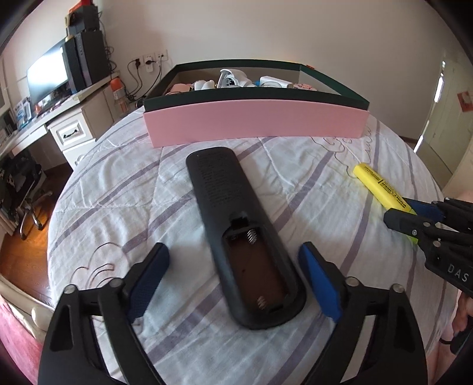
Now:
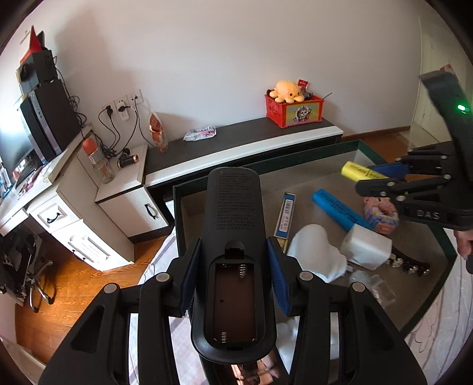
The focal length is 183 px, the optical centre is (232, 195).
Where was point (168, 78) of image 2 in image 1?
[192, 44]
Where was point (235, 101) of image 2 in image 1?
hidden
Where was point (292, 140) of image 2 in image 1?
hidden
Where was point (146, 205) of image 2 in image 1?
hidden
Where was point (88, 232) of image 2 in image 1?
hidden
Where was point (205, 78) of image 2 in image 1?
[223, 49]
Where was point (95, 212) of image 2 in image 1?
hidden
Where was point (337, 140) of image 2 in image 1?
hidden
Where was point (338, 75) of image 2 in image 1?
[346, 67]
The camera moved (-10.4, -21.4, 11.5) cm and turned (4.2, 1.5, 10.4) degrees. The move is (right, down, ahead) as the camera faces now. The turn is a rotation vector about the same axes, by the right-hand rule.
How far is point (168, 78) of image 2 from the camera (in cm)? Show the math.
In image 1: (192, 44)
Lens distortion: too large to triangulate
Depth ≈ 81.7 cm
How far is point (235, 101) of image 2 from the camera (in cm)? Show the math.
In image 1: hidden, so can't triangulate
Depth ≈ 102.9 cm
